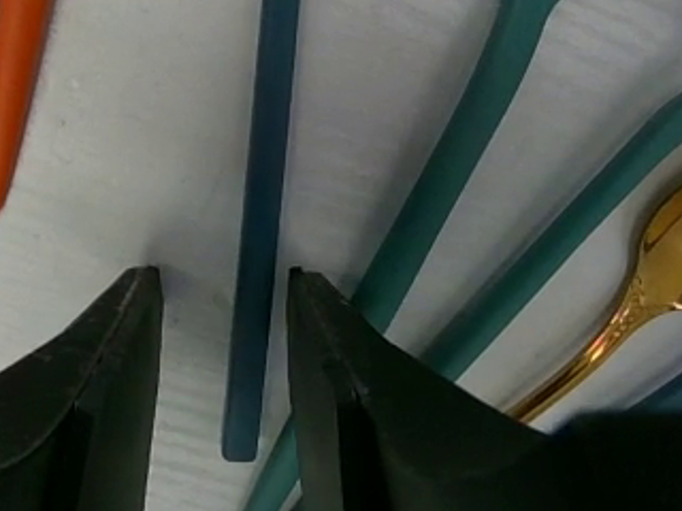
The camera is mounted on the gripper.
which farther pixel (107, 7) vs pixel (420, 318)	pixel (420, 318)
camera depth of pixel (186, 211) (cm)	14.2
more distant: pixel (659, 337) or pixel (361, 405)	pixel (659, 337)
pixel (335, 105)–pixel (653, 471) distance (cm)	10.8
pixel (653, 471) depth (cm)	3.6
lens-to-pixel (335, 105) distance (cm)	13.8
